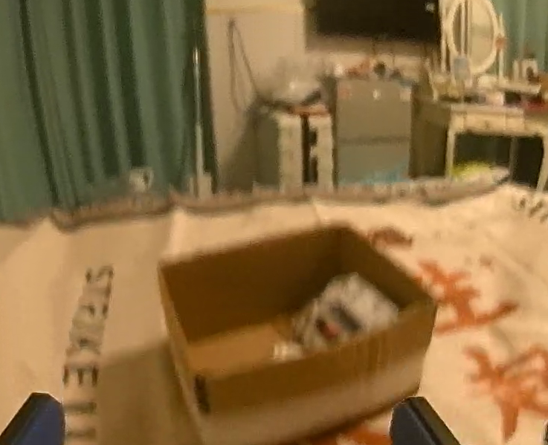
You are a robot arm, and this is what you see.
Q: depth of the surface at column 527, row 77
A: 7.9 feet
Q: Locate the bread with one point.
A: Not visible
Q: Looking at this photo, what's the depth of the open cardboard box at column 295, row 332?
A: 1.5 feet
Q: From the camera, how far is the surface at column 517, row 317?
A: 1.7 feet
